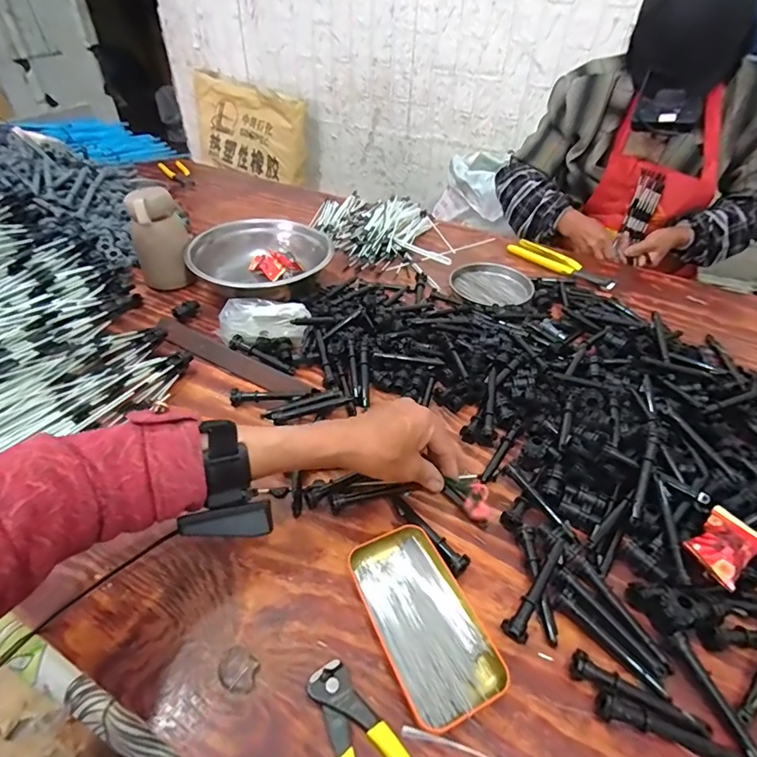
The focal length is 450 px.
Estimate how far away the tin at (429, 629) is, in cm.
36.2
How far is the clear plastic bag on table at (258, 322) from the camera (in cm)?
62.0
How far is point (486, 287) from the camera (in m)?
0.74
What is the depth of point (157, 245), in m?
0.66
